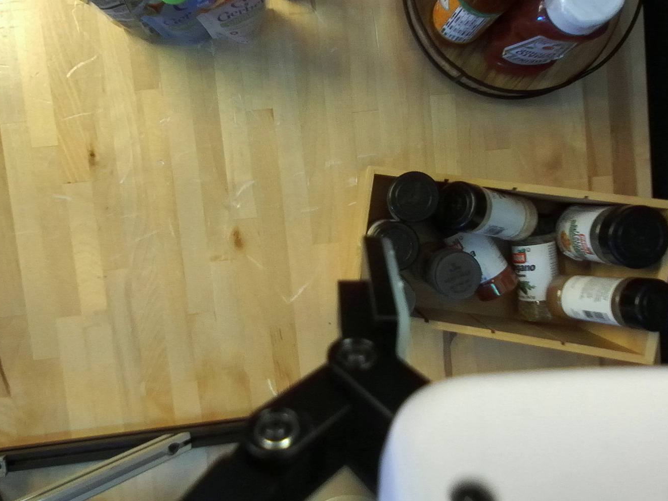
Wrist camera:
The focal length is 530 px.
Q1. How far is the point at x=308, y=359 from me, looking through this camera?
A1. 23.1 in.

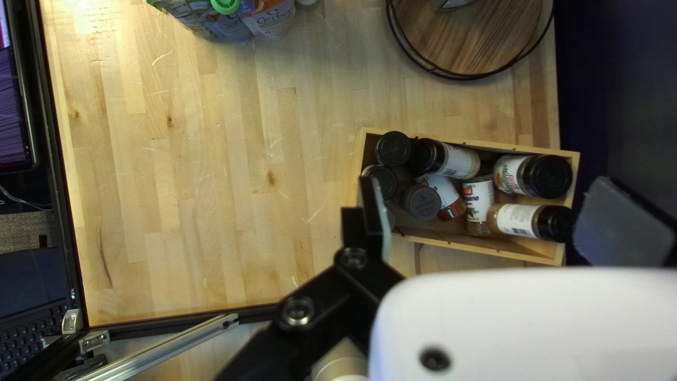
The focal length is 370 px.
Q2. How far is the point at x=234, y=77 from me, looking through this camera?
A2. 22.0 in.

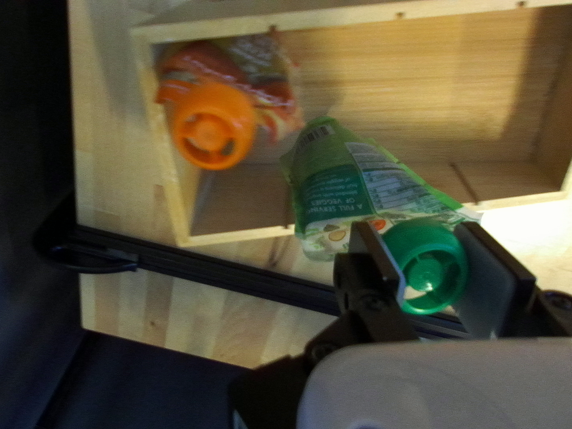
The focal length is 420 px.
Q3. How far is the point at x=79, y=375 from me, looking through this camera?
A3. 26.9 in.

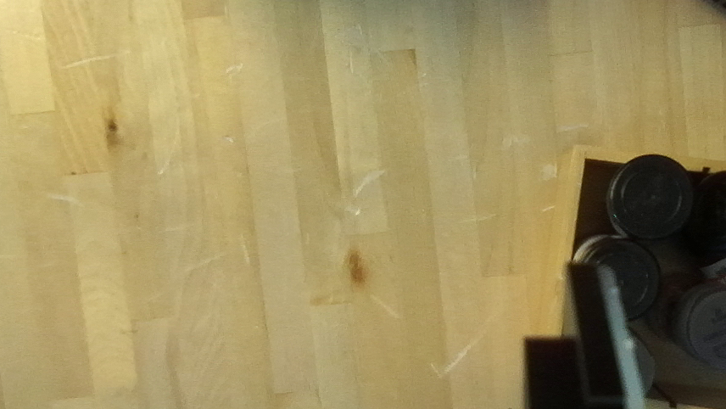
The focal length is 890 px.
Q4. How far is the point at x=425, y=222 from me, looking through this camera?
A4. 22.6 in.

